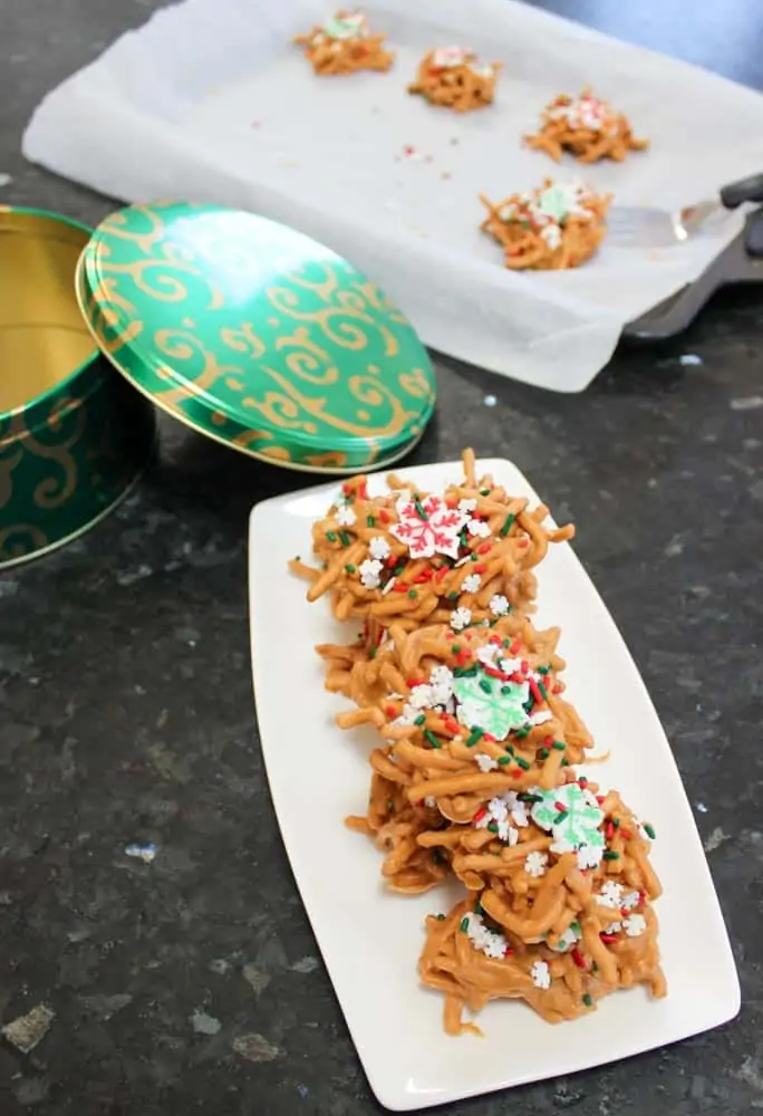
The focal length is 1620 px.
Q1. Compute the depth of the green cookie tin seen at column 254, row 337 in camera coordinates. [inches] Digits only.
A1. 31.0

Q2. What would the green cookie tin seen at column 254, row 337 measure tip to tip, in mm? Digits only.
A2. 185

